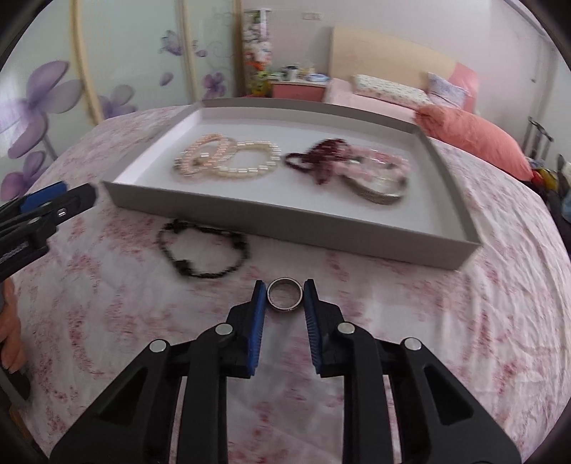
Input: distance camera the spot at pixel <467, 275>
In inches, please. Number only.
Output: 5
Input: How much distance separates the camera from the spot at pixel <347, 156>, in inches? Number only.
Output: 8
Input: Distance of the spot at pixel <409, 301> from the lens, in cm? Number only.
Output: 12
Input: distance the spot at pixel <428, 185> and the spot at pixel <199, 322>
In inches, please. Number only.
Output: 10
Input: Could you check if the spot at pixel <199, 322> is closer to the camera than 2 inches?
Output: Nope
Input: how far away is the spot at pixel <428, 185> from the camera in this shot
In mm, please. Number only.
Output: 199
